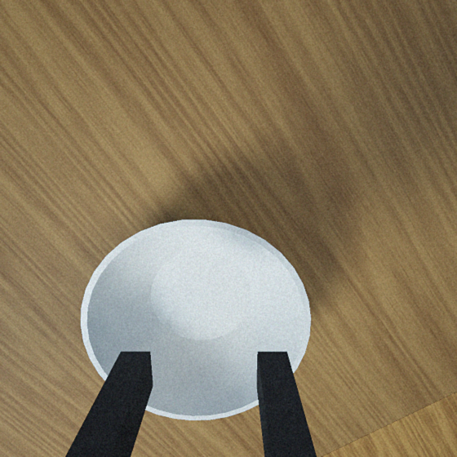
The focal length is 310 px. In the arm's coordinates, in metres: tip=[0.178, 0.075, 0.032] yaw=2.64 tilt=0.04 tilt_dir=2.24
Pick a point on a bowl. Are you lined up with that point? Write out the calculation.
Bowl: pixel (196, 314)
Where the gripper would land: (209, 289)
Offset right in the image ≈ -0.009 m
Offset up in the image ≈ -0.017 m
Image right, in the arm's axes = (cos(yaw), sin(yaw)) = (cos(2.64), sin(2.64)) = (-0.877, 0.481)
Image up, in the arm's axes = (-sin(yaw), cos(yaw)) = (-0.481, -0.877)
Move = offset right * image right + offset up * image up = -0.009 * (-0.877, 0.481) + (-0.017) * (-0.481, -0.877) = (0.016, 0.011) m
Goal = tip + move = (0.178, 0.075) + (0.016, 0.011) = (0.194, 0.086) m
Length of the move = sqrt(0.016^2 + 0.011^2) = 0.019 m
Lined up (within 0.02 m)? 0.019 < 0.02, so yes
